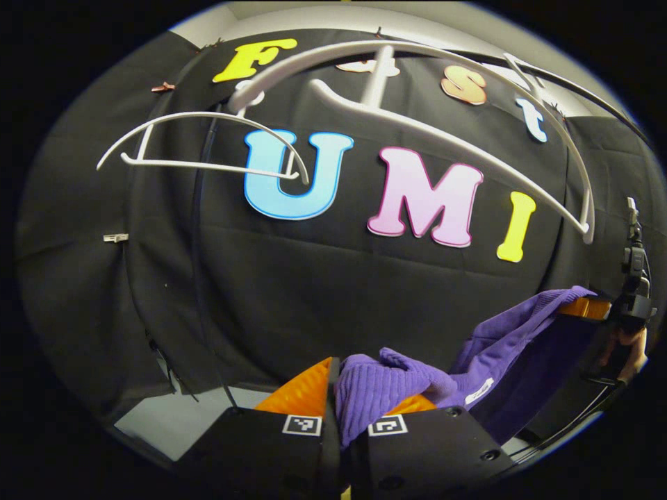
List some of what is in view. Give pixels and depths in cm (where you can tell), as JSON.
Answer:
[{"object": "smaller hanger", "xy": [206, 146]}, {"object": "purple garment", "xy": [381, 389], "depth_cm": 7.6}, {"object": "large hanger", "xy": [449, 138]}]

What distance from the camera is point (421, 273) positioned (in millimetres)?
642

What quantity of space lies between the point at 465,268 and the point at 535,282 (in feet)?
1.425

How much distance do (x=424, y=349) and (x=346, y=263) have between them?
0.485 metres

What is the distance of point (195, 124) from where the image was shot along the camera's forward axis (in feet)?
1.798

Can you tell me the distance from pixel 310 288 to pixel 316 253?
125 mm

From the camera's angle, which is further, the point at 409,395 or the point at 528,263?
the point at 528,263

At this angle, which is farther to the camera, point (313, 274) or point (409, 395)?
point (313, 274)

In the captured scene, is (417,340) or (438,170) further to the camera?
(417,340)

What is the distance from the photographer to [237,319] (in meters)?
0.686

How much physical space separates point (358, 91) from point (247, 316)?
90.1 cm

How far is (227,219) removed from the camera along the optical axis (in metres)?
0.614

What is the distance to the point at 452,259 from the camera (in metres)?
0.629

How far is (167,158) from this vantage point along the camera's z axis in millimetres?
580

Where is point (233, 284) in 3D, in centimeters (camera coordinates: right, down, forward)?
(-32.2, 12.4, 65.8)

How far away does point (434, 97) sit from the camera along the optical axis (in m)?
0.508

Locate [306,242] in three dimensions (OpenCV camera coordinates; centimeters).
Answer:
(-7.6, -2.6, 62.5)

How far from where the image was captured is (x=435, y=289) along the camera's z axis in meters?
0.652
